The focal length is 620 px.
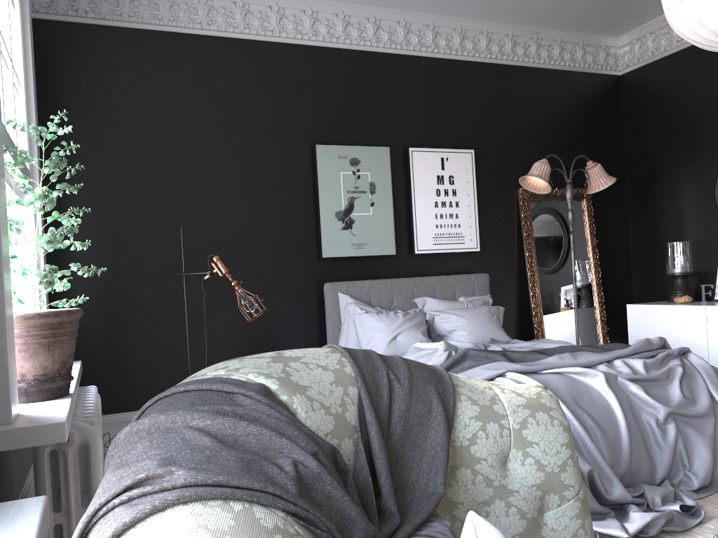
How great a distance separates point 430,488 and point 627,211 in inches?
264

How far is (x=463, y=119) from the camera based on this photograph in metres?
6.44

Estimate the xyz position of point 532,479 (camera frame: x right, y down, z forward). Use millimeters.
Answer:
(469, 536, 1680)

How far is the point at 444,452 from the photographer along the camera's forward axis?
1.51 metres

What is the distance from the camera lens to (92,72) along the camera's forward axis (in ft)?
16.7

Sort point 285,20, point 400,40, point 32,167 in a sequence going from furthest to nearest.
1. point 400,40
2. point 285,20
3. point 32,167

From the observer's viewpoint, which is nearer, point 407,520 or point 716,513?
point 407,520

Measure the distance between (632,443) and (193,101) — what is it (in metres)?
4.29

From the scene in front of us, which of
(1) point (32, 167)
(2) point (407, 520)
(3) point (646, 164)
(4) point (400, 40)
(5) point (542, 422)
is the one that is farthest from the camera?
(3) point (646, 164)

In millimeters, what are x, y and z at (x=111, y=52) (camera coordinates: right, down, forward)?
(-2047, -1895, 5135)

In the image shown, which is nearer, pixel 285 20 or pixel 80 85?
pixel 80 85

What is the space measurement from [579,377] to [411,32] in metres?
3.98

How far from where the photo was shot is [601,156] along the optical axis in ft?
23.5

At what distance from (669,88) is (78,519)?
6840 mm

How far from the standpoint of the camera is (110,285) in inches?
201

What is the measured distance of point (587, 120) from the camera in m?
7.08

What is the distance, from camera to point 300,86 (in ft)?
18.9

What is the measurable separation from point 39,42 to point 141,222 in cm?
160

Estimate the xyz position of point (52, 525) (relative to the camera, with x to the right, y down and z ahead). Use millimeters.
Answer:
(-1182, 944, 2401)

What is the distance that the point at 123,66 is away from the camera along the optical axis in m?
5.17

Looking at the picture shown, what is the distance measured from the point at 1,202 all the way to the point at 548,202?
19.0ft

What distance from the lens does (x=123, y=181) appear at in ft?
16.9

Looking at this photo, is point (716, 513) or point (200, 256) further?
point (200, 256)
